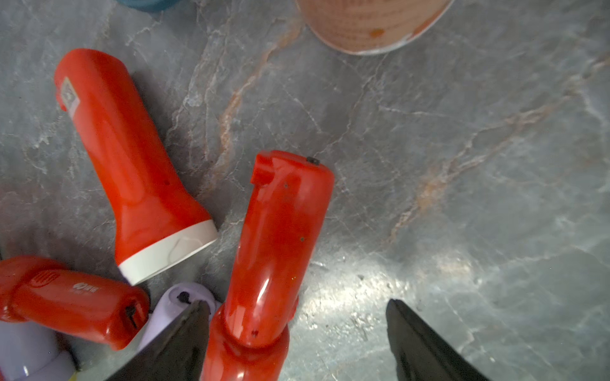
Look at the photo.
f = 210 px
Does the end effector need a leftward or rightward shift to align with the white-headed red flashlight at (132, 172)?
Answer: Left
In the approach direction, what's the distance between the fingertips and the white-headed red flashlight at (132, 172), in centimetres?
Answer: 4 cm
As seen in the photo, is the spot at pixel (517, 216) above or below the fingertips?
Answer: Above
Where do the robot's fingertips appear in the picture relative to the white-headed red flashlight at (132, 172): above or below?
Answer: Below
